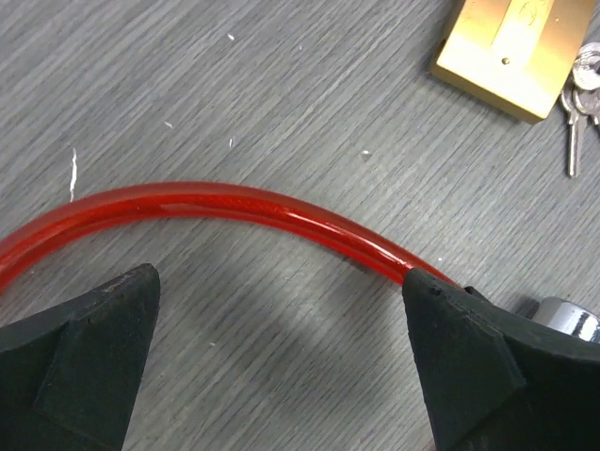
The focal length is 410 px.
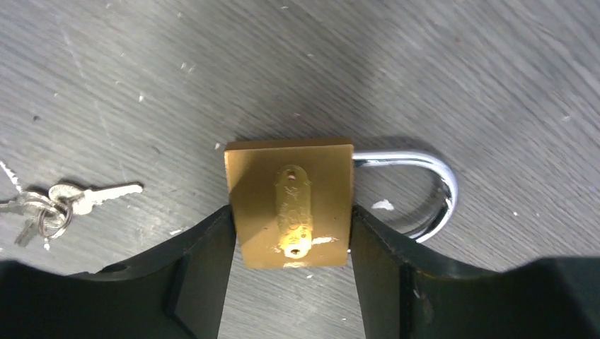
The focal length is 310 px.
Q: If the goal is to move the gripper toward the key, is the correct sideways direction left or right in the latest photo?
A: left
